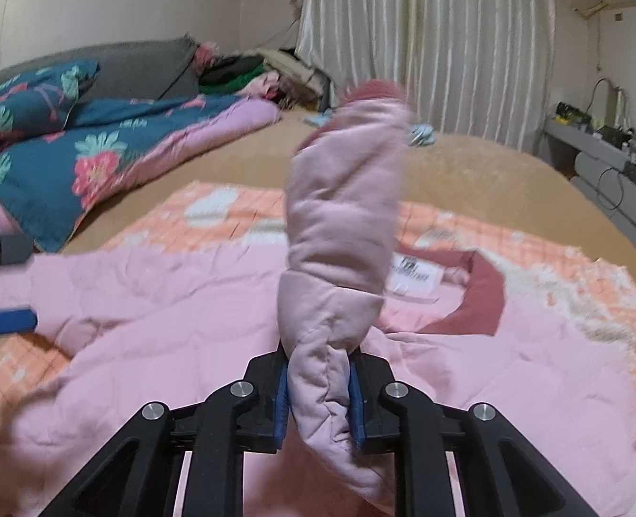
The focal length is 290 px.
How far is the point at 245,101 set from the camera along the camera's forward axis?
3.757 feet

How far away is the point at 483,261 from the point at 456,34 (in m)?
2.416

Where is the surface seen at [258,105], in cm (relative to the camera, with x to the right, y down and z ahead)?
(-26.3, -68.2, 115.1)

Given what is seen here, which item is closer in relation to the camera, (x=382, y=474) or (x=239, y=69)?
(x=382, y=474)

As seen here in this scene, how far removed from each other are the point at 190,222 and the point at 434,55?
238.0cm

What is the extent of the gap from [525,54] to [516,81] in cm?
28.7

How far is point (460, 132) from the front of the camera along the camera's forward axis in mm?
2110

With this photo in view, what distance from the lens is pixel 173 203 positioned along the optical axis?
20.42 inches

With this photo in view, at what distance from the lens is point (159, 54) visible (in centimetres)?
124.8

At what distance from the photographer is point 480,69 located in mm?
1730

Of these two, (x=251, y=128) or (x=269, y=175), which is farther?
(x=251, y=128)

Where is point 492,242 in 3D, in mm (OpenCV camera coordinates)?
(273, -26, 395)

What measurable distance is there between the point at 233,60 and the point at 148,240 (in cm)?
180.6

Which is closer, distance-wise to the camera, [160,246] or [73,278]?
[73,278]

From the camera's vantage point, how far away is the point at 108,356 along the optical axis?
0.195 meters

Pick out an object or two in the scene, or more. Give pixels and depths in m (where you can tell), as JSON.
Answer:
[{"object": "pink quilted jacket", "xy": [169, 358], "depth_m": 0.196}, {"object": "orange checked blanket", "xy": [571, 277]}, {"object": "cluttered desk", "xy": [614, 154]}, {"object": "blue floral duvet", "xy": [84, 149], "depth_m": 0.451}, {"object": "tan sheet", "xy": [462, 163], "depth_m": 0.797}]

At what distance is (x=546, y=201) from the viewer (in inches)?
23.82

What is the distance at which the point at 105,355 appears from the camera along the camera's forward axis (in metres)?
0.196
